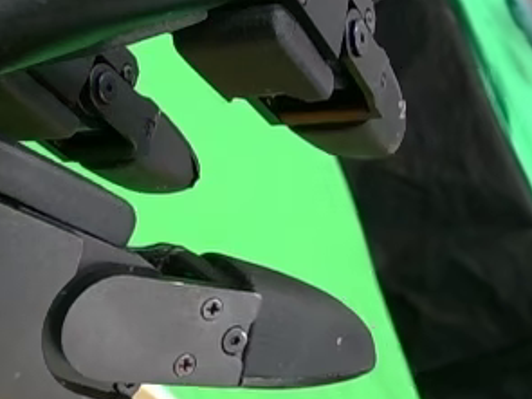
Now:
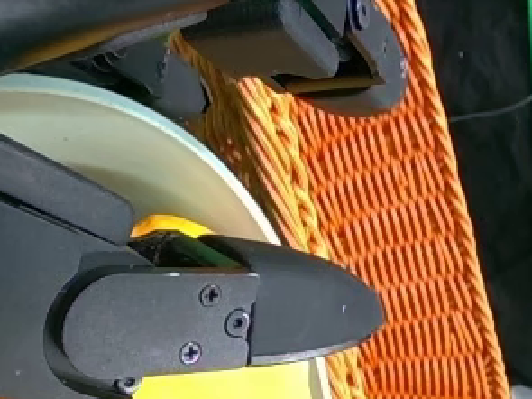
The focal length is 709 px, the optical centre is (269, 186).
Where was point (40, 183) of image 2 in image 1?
moved
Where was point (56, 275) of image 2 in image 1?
moved
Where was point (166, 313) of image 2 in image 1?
moved
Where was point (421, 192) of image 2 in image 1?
out of view
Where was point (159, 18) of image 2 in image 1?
on the gripper
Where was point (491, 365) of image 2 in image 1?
out of view
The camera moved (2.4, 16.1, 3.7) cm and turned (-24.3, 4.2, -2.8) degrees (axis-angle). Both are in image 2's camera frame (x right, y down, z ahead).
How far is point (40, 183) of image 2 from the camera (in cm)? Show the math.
In image 1: it moved, so can't triangulate
Estimated depth ≈ 9.4 cm
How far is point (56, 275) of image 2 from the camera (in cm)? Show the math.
In image 1: it moved, so can't triangulate
Estimated depth ≈ 9.3 cm
